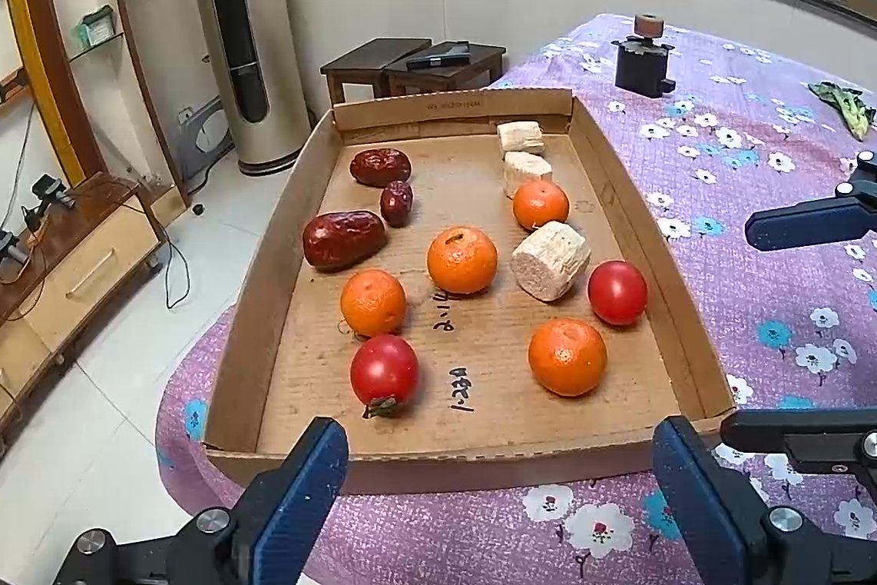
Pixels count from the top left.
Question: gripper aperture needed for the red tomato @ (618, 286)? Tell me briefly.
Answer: The red tomato @ (618, 286) measures 29 mm across.

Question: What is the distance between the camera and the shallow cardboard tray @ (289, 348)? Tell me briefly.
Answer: The camera is separated from the shallow cardboard tray @ (289, 348) by 227 mm.

